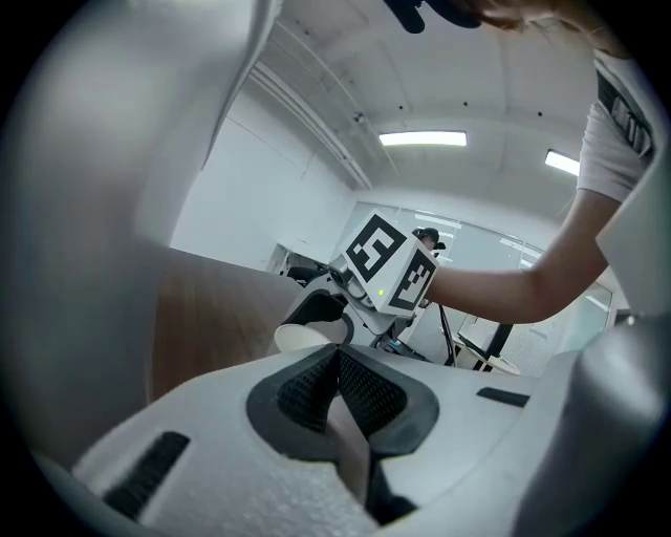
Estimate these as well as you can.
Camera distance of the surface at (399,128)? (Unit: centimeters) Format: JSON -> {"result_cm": 216.7}
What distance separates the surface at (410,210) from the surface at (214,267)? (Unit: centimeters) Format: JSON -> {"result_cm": 311.7}
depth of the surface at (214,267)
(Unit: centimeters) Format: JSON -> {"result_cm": 44.6}
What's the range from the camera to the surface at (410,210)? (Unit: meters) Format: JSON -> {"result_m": 2.729}
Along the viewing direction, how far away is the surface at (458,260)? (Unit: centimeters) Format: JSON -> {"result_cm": 209.1}
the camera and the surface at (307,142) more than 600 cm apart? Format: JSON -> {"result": false}
